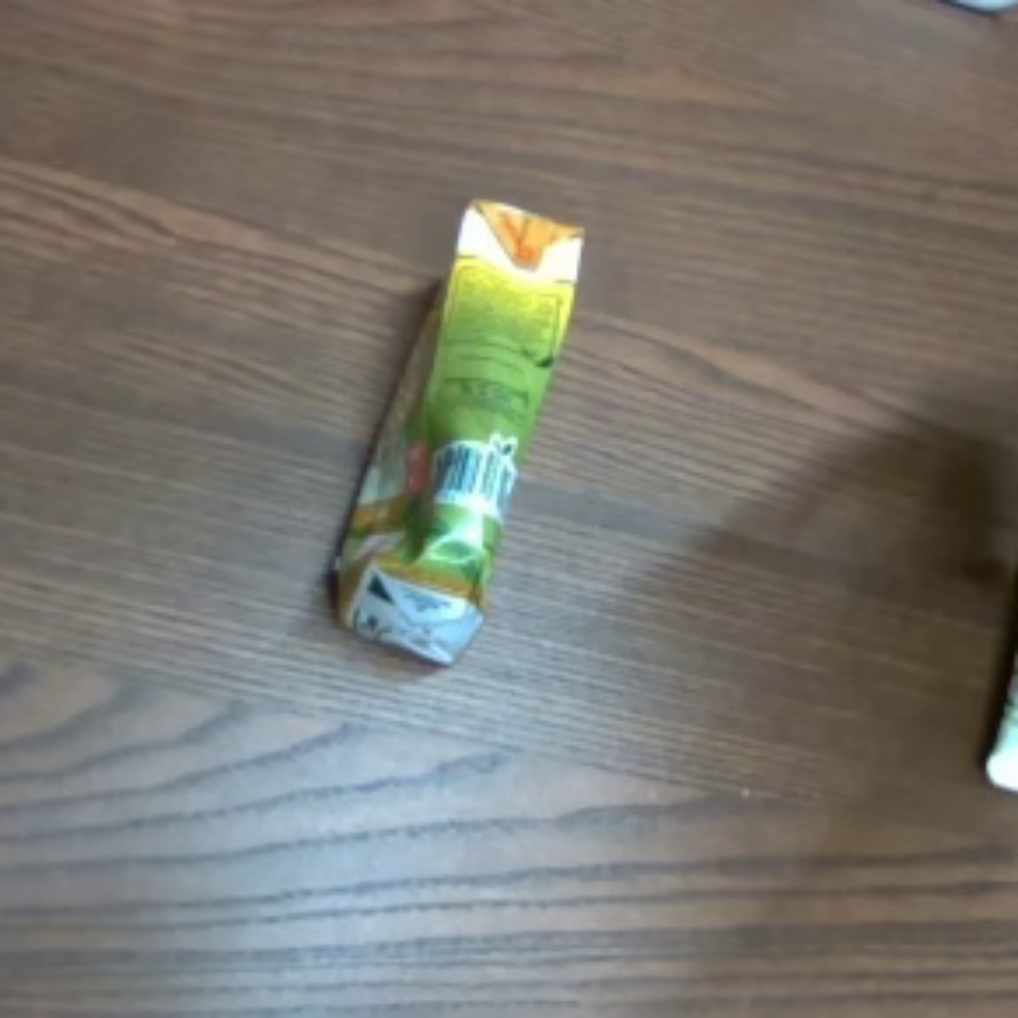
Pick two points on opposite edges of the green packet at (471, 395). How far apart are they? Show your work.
Physical size ≈ 14.0 cm
Opposite edges: (393, 644), (529, 214)
Size in the image = √((529 − 393)² + (644 − 214)²) = 451 px
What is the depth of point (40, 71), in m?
0.38
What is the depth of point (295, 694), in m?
0.34
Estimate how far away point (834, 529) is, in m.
0.41
